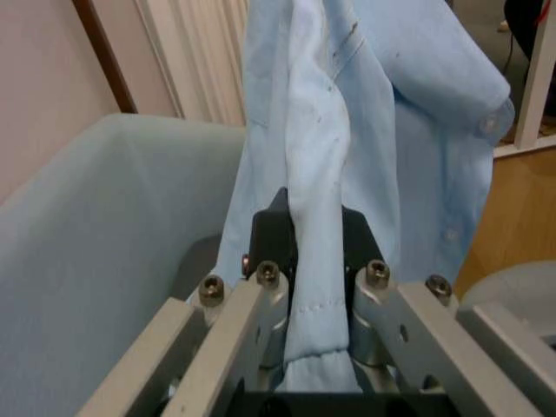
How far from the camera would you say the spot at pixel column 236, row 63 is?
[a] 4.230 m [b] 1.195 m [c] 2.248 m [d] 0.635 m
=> [b] 1.195 m
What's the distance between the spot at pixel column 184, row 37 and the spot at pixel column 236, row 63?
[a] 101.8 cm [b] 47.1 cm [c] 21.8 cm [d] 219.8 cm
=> [c] 21.8 cm
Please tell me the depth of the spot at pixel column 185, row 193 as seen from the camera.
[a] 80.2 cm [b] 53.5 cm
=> [a] 80.2 cm
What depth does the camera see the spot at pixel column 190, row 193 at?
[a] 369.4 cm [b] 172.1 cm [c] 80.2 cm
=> [c] 80.2 cm
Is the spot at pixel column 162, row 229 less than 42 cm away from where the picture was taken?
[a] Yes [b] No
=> [b] No
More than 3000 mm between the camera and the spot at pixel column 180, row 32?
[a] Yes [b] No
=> [b] No
